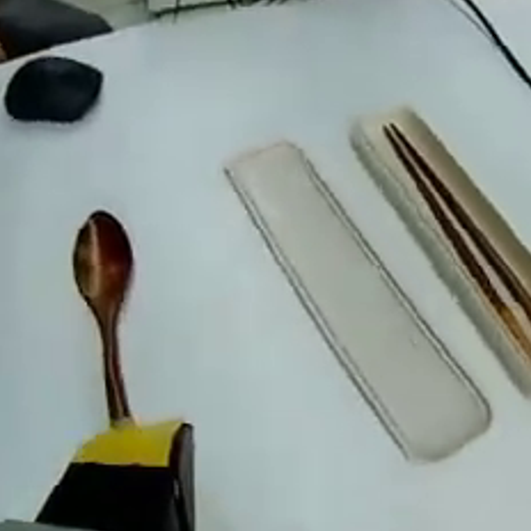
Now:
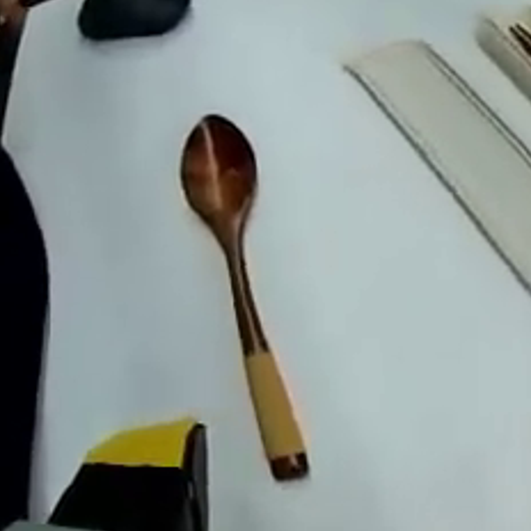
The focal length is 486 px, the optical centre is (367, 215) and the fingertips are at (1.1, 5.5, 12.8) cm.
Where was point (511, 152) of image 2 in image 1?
[360, 255]
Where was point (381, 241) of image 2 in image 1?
[230, 336]
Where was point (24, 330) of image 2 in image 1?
out of view
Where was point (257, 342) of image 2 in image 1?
[123, 416]
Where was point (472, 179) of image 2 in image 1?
[318, 283]
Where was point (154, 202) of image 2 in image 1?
[48, 281]
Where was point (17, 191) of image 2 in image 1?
out of view
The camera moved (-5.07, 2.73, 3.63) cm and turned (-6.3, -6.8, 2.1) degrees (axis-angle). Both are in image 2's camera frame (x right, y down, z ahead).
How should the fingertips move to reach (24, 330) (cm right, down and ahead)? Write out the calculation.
Same point in image 1: out of view, so can't triangulate
Estimated depth: about 19.0 cm
Right of the camera: about -16.9 cm
Down from the camera: about 5.7 cm
Offset = (right, down, depth) - fingertips = (-16.9, 5.7, 19.0) - (1.1, 5.5, 12.8) = (-18.0, 0.2, 6.2) cm
Would the fingertips close on that exact spot? no
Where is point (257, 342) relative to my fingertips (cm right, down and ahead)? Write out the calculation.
Same point in image 1: (123, 416)
Lens distortion: too large to triangulate
Estimated depth: about 19.8 cm
Right of the camera: about -4.7 cm
Down from the camera: about 5.4 cm
Offset = (right, down, depth) - fingertips = (-4.7, 5.4, 19.8) - (1.1, 5.5, 12.8) = (-5.8, -0.1, 7.0) cm
Would the fingertips close on that exact spot? no
